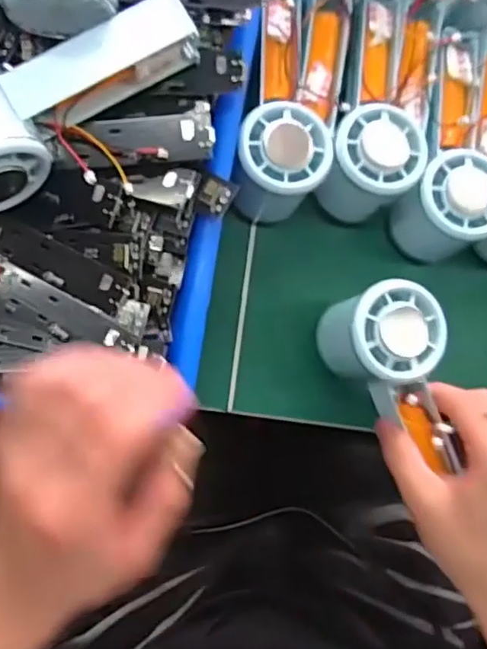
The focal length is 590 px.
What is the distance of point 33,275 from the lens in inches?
12.59

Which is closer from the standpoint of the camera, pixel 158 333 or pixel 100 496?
pixel 100 496

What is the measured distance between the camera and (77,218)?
0.323 m

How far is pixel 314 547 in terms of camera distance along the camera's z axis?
434 mm

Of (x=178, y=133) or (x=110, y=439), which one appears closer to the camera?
(x=110, y=439)

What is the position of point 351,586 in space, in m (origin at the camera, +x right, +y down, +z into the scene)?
(0.076, 0.186, 0.420)

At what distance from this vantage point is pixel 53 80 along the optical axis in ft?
0.966

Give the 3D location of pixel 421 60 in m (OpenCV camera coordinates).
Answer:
(0.113, -0.168, 0.396)

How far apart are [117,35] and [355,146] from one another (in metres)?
0.152

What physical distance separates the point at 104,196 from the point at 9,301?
3.07 inches

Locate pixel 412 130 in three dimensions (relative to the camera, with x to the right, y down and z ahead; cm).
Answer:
(10.2, -11.8, 37.6)

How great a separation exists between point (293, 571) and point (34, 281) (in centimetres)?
27.9

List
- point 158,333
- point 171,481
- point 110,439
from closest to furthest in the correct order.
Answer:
point 110,439
point 171,481
point 158,333

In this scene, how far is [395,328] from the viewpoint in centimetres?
34.1

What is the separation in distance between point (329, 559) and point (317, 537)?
0.017 metres

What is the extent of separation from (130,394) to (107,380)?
0.44 inches

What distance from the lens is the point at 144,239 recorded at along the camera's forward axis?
1.091 feet

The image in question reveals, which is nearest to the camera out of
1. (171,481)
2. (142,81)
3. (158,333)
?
(171,481)

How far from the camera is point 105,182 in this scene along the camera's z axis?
0.319m

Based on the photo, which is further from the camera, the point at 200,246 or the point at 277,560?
the point at 277,560

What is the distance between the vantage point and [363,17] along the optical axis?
1.347ft

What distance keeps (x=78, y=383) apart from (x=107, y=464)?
3.5 cm

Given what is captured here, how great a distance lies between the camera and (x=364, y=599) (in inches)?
16.39
